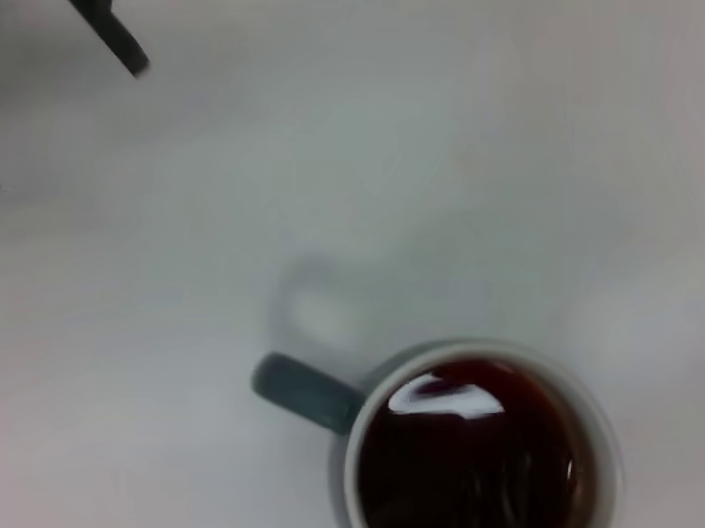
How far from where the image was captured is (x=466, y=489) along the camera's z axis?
0.311 meters

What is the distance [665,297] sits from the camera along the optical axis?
33.3cm

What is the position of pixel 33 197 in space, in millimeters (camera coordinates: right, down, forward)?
(-129, -27, 341)

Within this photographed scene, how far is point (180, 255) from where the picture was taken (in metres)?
0.337

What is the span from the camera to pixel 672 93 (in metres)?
0.352

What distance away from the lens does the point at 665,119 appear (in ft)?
1.146

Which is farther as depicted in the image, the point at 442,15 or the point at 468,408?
the point at 442,15

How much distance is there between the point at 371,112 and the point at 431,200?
1.79 inches

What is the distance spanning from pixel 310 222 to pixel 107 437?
0.377 ft

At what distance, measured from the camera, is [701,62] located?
355 mm

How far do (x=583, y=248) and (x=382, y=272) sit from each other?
0.083m

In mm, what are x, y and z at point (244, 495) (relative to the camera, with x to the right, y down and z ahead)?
(-41, 89, 317)

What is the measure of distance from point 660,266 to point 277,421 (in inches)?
6.56

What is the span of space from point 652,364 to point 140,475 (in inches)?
8.04

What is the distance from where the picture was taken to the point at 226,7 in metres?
0.360

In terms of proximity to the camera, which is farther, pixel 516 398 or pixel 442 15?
pixel 442 15

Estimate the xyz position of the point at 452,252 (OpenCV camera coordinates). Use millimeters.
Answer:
(41, -5, 337)

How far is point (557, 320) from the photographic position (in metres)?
0.331

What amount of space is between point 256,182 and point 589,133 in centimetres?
14.1

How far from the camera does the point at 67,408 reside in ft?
1.062
